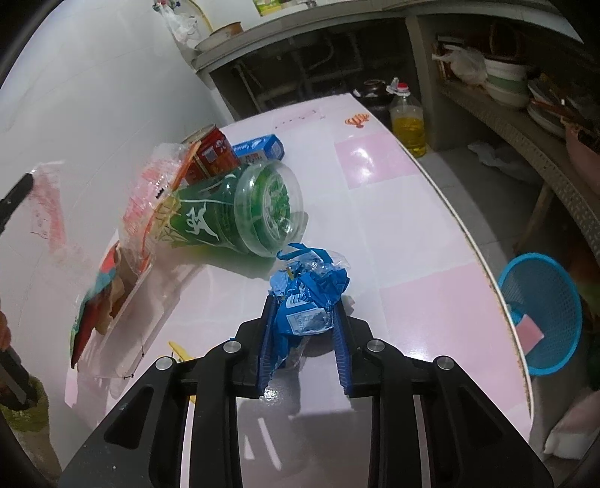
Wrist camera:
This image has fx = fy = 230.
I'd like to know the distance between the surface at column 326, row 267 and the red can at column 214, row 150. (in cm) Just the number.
17.6
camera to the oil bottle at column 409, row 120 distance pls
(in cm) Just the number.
83.8
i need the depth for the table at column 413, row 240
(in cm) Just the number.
15.4
